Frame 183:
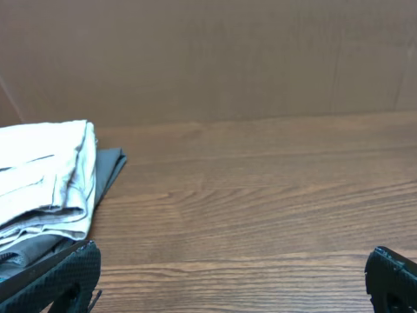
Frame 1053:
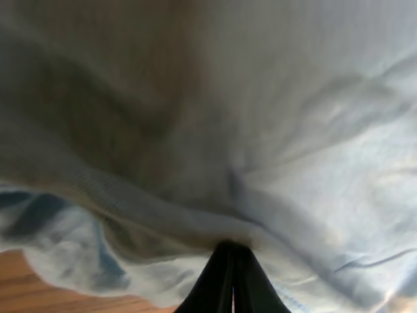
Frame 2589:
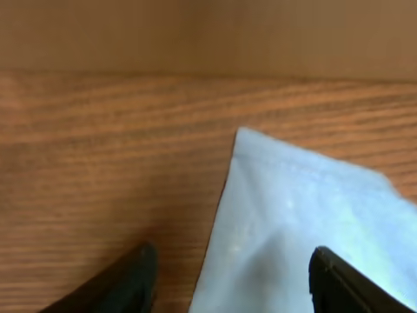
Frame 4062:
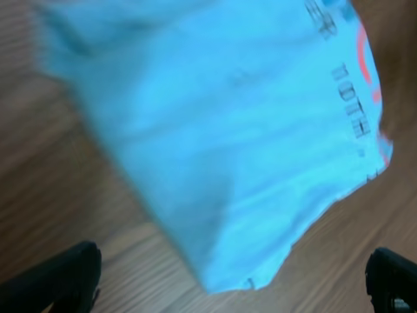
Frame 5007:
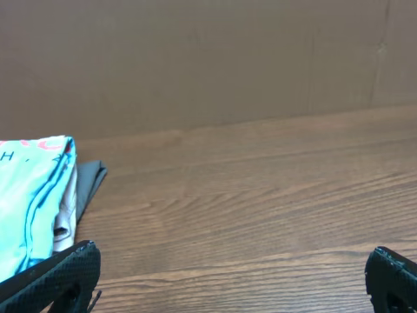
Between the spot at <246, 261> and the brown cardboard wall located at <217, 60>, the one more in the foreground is the spot at <246, 261>.
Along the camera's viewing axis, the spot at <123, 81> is 56.6 centimetres out.
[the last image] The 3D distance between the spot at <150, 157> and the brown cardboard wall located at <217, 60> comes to 22.4 centimetres.
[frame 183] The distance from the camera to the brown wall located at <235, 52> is 53.4 centimetres.
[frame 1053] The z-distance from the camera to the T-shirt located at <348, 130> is 8.5 centimetres.
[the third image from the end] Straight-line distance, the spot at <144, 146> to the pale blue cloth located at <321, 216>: 10.1 centimetres.
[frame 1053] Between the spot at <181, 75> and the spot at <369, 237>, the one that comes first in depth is the spot at <181, 75>.
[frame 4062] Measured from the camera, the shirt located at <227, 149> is 19.6 centimetres away.
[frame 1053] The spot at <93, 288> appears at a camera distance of 10.2 centimetres.
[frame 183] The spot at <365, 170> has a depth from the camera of 40.3 centimetres.
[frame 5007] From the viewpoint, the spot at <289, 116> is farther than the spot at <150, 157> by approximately 8.7 centimetres.
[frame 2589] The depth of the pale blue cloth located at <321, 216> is 14.1 centimetres.
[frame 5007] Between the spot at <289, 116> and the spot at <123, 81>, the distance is 35.0 centimetres.
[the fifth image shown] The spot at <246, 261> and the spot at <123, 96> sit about 42.2 centimetres from each other.
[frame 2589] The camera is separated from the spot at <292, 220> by 14.1 centimetres.
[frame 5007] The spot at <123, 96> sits 58.2 centimetres from the camera.
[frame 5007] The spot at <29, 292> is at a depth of 6.8 centimetres.
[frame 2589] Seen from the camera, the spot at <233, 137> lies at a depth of 15.7 centimetres.
